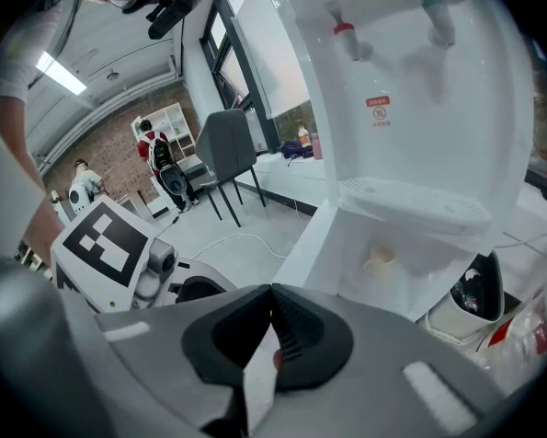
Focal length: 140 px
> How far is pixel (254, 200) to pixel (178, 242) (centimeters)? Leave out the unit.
91.8
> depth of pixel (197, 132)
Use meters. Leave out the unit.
2.347
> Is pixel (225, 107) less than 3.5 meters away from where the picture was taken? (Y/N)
Y.
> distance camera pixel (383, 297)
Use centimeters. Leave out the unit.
34.5
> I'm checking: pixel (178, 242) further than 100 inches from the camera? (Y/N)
N.
